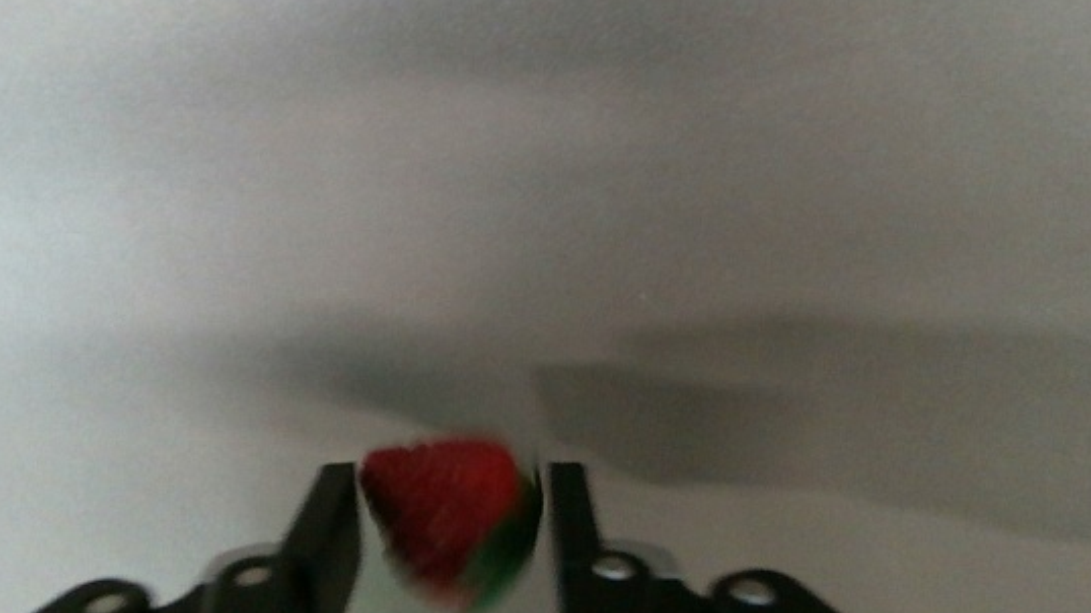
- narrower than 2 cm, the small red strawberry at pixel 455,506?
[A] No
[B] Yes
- [A] No
